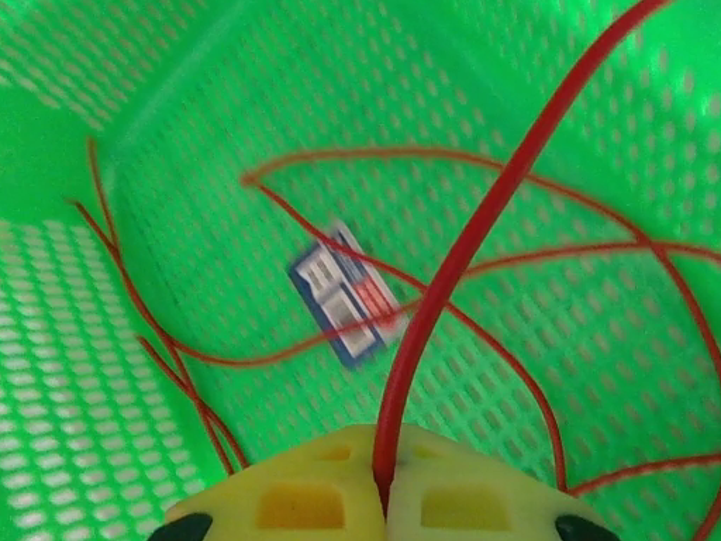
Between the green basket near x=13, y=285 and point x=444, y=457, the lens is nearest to point x=444, y=457.
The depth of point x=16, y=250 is 25.9 cm.
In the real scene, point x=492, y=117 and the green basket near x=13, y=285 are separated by 21.7 cm, point to point.
